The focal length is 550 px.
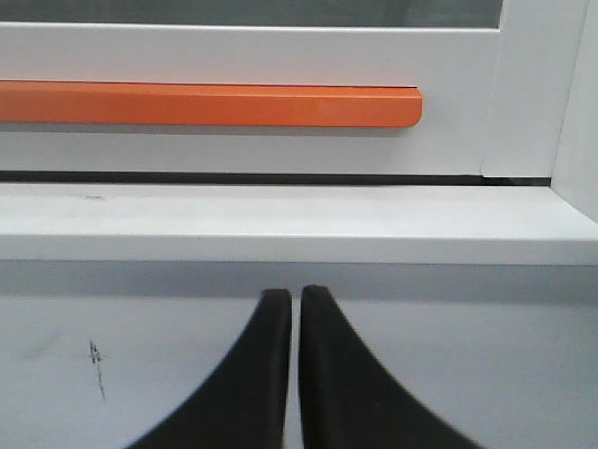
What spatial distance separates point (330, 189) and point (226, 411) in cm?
33.4

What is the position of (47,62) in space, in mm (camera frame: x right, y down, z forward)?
(-171, -110, 372)

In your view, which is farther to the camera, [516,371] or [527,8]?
[516,371]

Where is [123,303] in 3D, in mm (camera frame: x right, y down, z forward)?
(-117, 52, 373)

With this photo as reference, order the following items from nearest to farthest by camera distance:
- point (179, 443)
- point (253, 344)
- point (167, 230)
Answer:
1. point (179, 443)
2. point (253, 344)
3. point (167, 230)

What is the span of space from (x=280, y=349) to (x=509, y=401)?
387 millimetres

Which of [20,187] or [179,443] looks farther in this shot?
[20,187]

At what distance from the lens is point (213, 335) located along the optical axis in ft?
1.27

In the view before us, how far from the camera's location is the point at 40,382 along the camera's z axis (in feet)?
1.32

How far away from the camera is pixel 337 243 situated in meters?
0.35

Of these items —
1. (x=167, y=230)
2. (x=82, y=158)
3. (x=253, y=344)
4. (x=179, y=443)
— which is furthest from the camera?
(x=82, y=158)

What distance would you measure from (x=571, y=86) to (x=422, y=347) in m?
0.21

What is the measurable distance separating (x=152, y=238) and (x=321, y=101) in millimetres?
144

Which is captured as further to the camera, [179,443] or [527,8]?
[527,8]

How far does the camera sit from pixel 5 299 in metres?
0.37

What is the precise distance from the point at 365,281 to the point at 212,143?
0.481ft

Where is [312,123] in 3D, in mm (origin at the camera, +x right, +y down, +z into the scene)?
(10, -70, 379)

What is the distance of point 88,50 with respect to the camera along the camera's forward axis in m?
0.37

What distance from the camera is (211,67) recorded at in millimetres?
380

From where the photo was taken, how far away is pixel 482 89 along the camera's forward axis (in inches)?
15.06

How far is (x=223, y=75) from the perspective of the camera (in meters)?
0.38

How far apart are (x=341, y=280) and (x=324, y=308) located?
0.26 m

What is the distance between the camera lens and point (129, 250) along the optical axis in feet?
1.16
